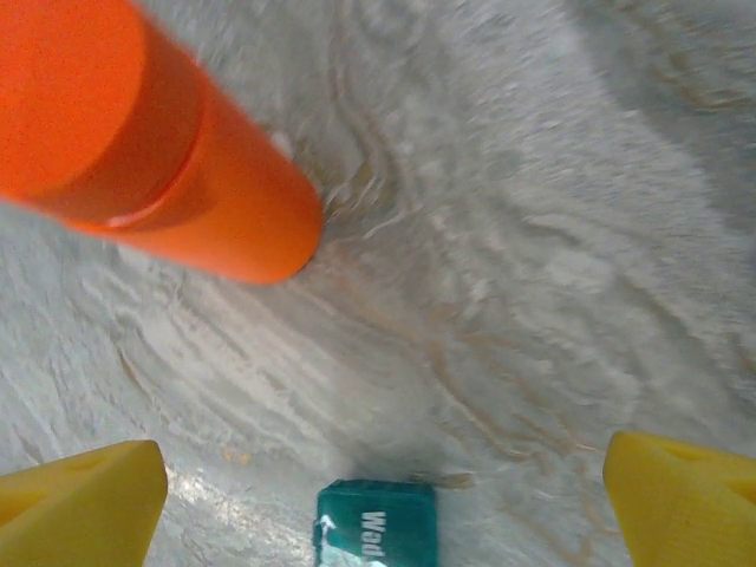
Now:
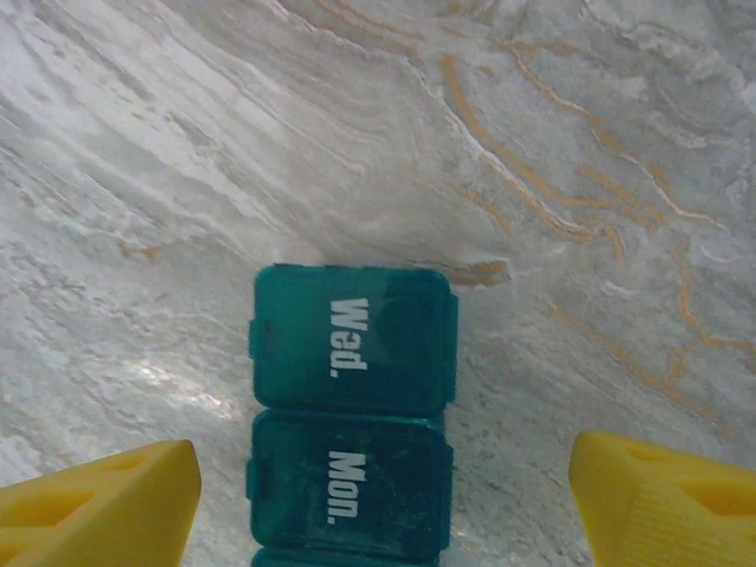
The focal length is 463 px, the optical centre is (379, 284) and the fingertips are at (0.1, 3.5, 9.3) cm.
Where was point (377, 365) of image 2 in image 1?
[391, 555]
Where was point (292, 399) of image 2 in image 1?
out of view
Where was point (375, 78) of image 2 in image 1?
[387, 354]
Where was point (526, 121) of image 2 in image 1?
[481, 384]
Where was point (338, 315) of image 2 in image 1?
[366, 522]
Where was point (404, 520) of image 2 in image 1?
out of view
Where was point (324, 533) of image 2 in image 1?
out of view
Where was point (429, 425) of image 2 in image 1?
out of view
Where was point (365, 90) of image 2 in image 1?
[382, 361]
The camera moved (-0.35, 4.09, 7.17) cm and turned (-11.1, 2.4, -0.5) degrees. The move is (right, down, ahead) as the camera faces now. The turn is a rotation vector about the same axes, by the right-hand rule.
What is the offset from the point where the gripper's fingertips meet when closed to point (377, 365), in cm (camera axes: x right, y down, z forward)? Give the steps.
In image 1: (391, 555)
Lens distortion: small
Corrected for the turn = (391, 555) rotated by (11.1, -2.4, 0.5) degrees = (370, 446)
Parallax in y = 446 - 365 = 81 px
Pixels from centre = 446 - 284 = 162 px
Depth = (focal length * move down - pixels from centre * move ahead) / parallax = (463 * 4.09 - 162 * 7.17) / 81 = (1893.67 - 1161.54) / 81 = 732.13 / 81 = 9.0 cm
Right of the camera = (x - centre x) * depth / focal length = (377 - 379) * 9.0 / 463 = 0.0 cm
Down from the camera = (y - centre y) * depth / focal length = (365 - 284) * 9.0 / 463 = 1.6 cm
Offset = (right, down, depth) - fingertips = (0.0, 1.6, 9.0) - (0.1, 3.5, 9.3) = (-0.1, -1.9, -0.3) cm
Between the fingers? no
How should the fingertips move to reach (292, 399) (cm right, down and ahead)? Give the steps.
In image 1: out of view, so can't triangulate
Estimated depth ≈ 9.2 cm
Right of the camera = (x - centre x) * depth / focal length = (292 - 379) * 9.2 / 463 = -1.7 cm
Down from the camera = (y - centre y) * depth / focal length = (399 - 284) * 9.2 / 463 = 2.3 cm
Offset = (right, down, depth) - fingertips = (-1.7, 2.3, 9.2) - (0.1, 3.5, 9.3) = (-1.8, -1.2, -0.1) cm
Between the fingers? maybe
